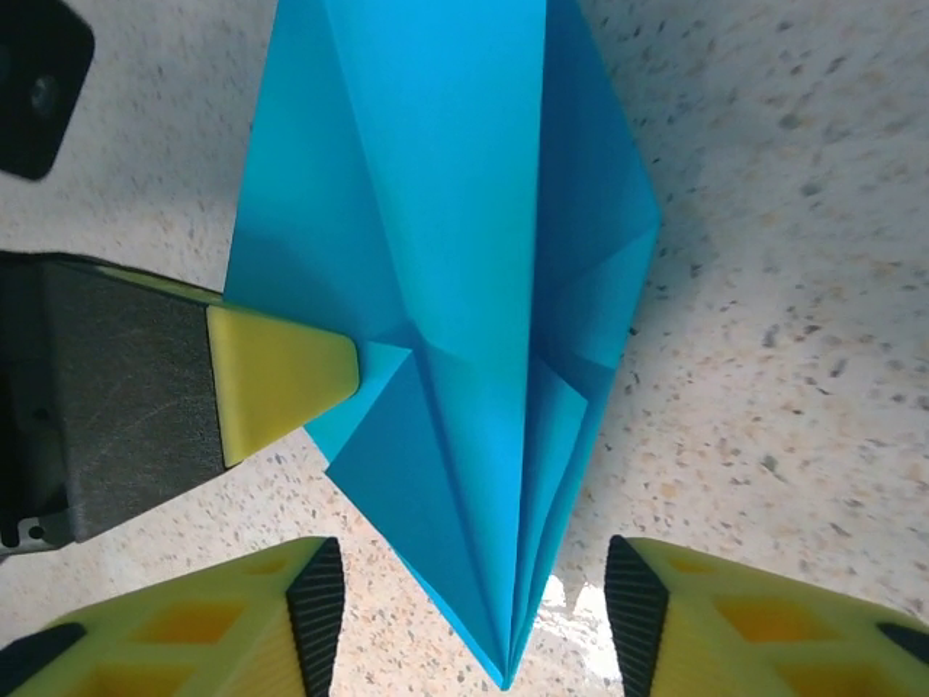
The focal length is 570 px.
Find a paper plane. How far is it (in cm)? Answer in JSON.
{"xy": [437, 218], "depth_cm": 12.7}
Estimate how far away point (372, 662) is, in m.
0.22
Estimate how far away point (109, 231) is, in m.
0.32
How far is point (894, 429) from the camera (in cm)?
12.9
